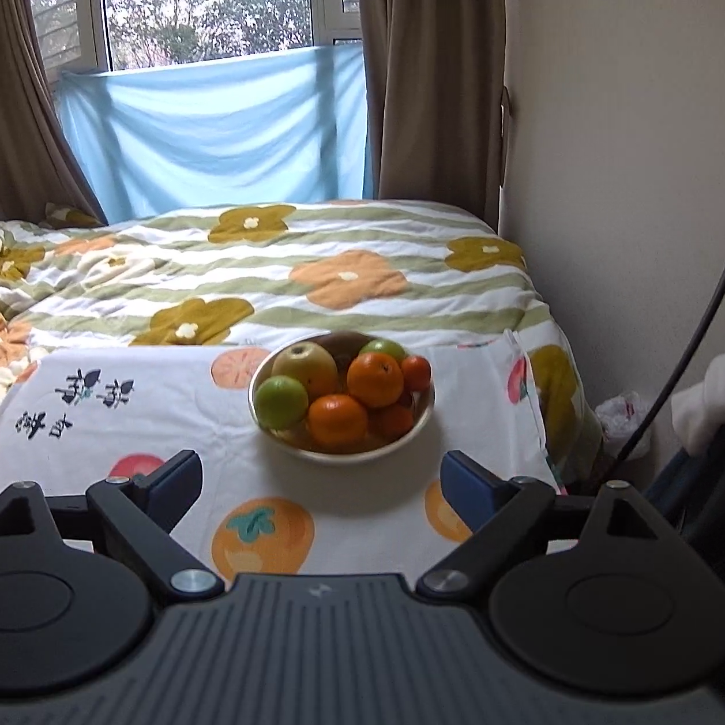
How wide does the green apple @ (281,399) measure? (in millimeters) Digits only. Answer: 53
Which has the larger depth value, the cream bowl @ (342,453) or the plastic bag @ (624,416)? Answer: plastic bag
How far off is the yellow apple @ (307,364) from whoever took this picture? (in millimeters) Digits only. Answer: 448
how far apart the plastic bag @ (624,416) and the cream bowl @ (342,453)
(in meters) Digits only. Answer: 0.723
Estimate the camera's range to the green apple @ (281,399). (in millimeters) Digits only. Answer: 405
